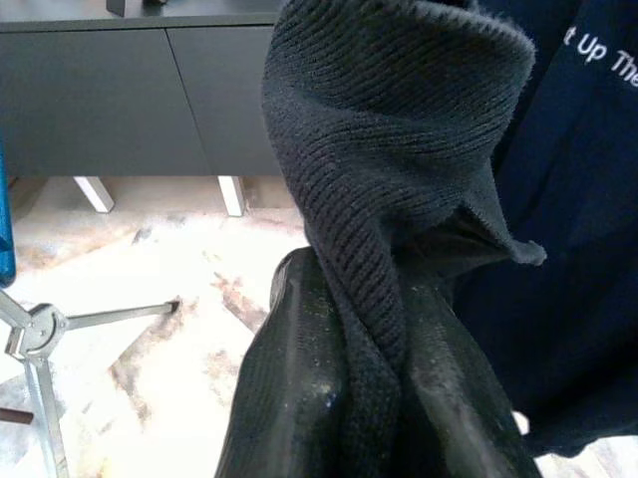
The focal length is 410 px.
Relative to the camera, the point at (131, 363) sits at a depth of 834 mm.
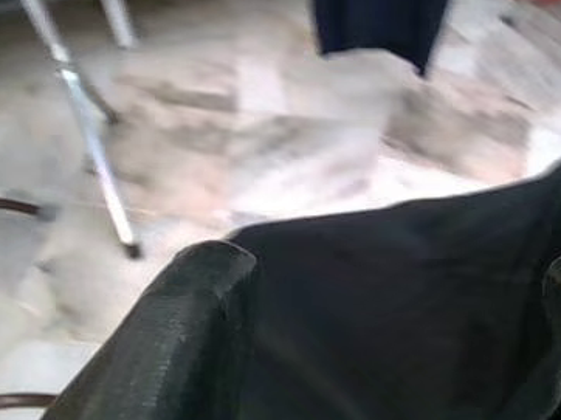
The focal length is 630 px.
Relative to the camera, the point at (41, 264) sits at a depth of 1161 mm.
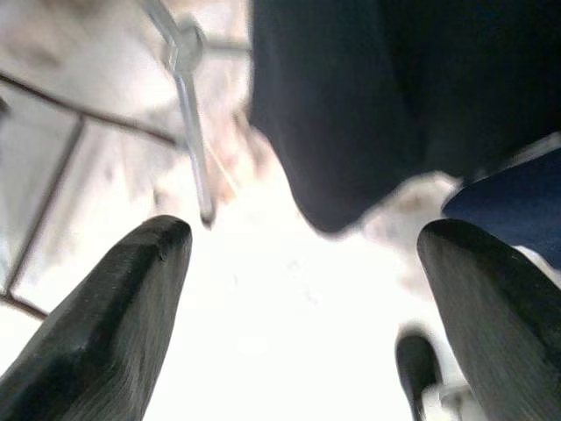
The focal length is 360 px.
Relative to the camera, the point at (124, 285) sits at a depth of 62 mm.
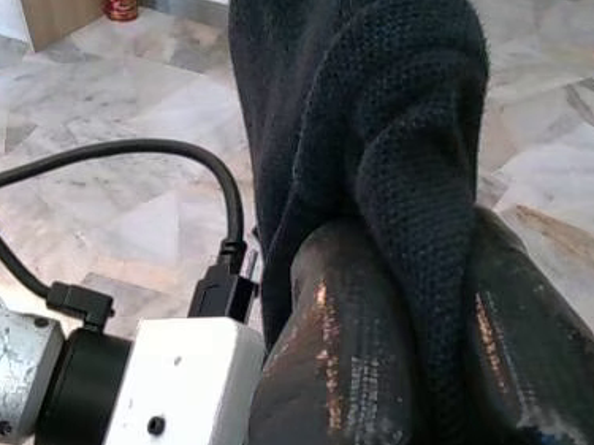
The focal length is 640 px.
Relative to the camera, the point at (243, 377) sits at a depth of 192 mm.
